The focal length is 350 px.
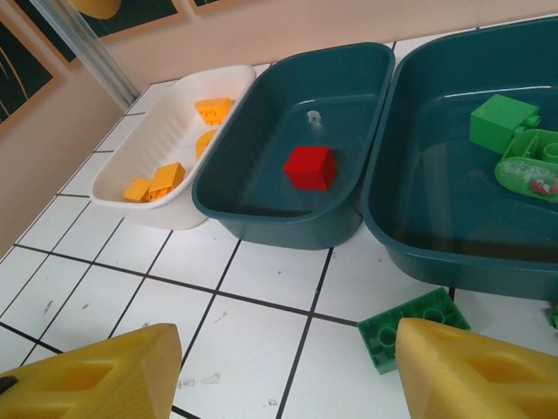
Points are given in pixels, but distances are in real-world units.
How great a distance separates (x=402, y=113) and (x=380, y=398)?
24.2cm

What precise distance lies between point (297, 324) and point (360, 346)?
2.09 inches

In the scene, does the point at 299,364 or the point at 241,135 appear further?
the point at 241,135

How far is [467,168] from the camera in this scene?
0.992ft

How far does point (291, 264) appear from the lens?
315mm

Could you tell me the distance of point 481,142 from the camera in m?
0.308

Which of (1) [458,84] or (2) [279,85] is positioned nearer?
(1) [458,84]

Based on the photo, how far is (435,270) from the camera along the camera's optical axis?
0.225 meters

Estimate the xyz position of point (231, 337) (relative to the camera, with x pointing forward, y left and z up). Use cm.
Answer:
(29.3, 4.0, -10.6)

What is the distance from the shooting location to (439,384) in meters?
0.069

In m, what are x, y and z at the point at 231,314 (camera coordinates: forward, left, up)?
(0.307, 0.042, -0.090)

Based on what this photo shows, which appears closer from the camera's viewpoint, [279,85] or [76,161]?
[279,85]

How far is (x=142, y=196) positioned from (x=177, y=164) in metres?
0.061

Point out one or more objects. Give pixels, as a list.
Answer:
- flat green lego (410,312)
- white tray (113,196)

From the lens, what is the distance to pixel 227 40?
0.570 m

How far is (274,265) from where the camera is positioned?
321 mm

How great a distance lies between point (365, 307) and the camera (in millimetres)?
266

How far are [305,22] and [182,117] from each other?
22.9 cm
